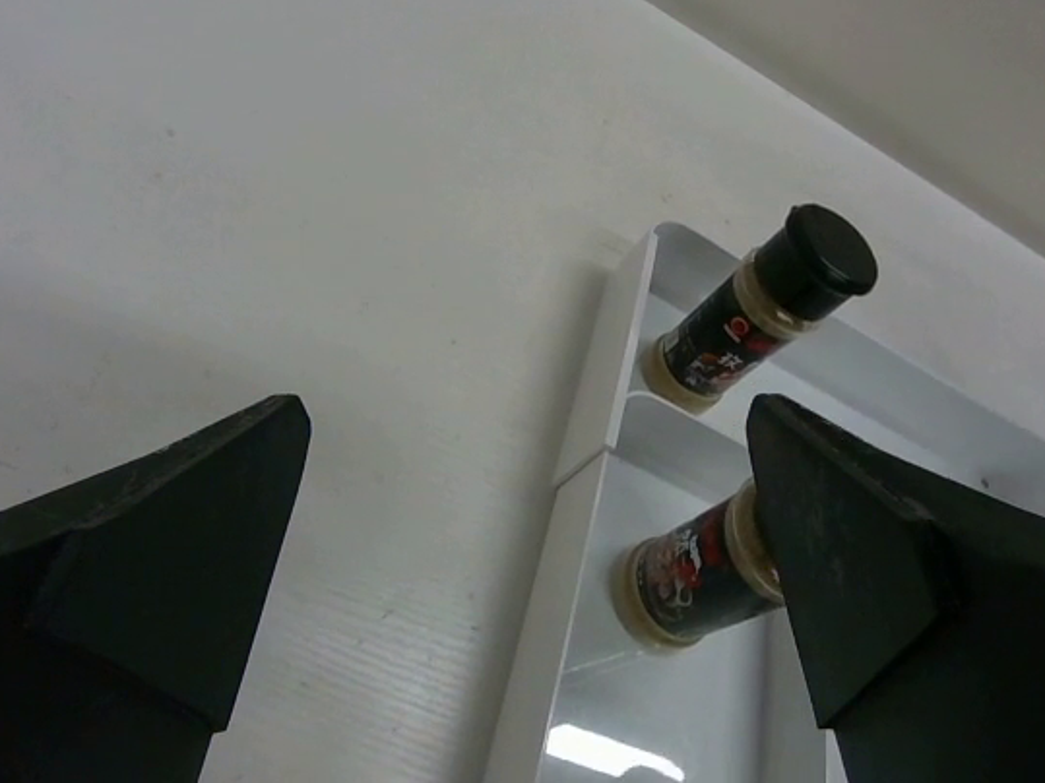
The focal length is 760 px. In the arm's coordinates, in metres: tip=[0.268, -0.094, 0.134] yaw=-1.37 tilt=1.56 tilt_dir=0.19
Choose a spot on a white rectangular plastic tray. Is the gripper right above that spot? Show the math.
White rectangular plastic tray: pixel (598, 706)
Where the gripper would land: (343, 601)
Offset right in the picture ≈ 0.088 m
Offset up in the picture ≈ -0.022 m
Picture right, in the arm's axes = (cos(yaw), sin(yaw)) = (cos(-1.37), sin(-1.37)) = (0.199, -0.980)
Picture up, in the arm's axes = (-sin(yaw), cos(yaw)) = (0.980, 0.199)
Move = offset right · picture right + offset up · picture up = 0.088 · (0.199, -0.980) + (-0.022) · (0.980, 0.199) = (-0.004, -0.091) m
Goal = tip + move = (0.268, -0.094) + (-0.004, -0.091) = (0.264, -0.185) m
Distance to move = √((-0.004)² + (-0.091)²) = 0.091 m
Lined up (within 0.02 m)? 0.091 ≥ 0.02, so no
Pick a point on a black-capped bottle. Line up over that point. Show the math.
Black-capped bottle: pixel (815, 264)
Where the gripper would land: (343, 601)
Offset right in the picture ≈ 0.119 m
Offset up in the picture ≈ 0.104 m
Picture right, in the arm's axes = (cos(yaw), sin(yaw)) = (cos(-1.37), sin(-1.37)) = (0.199, -0.980)
Picture up, in the arm's axes = (-sin(yaw), cos(yaw)) = (0.980, 0.199)
Move = offset right · picture right + offset up · picture up = 0.119 · (0.199, -0.980) + 0.104 · (0.980, 0.199) = (0.126, -0.096) m
Goal = tip + move = (0.268, -0.094) + (0.126, -0.096) = (0.394, -0.190) m
Distance to move = √(0.126² + (-0.096)²) = 0.158 m
Lined up before moving (within 0.02 m)? 0.158 ≥ 0.02, so no
